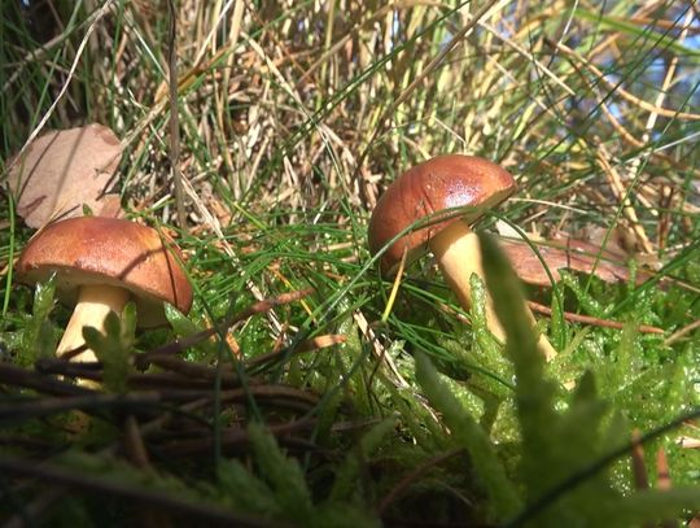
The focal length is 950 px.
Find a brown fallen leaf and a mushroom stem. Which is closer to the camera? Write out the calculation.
Brown fallen leaf: at (565, 261), depth: about 34.4 cm
Mushroom stem: at (462, 269), depth: about 30.2 cm
Compare the depths: 30.2 < 34.4
Answer: mushroom stem
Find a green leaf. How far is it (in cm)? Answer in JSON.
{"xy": [469, 441], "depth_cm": 19.7}
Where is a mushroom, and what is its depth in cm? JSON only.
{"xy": [445, 227], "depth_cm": 29.3}
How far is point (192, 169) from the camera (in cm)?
40.8
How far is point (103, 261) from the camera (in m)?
0.260
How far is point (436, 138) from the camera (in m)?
0.453
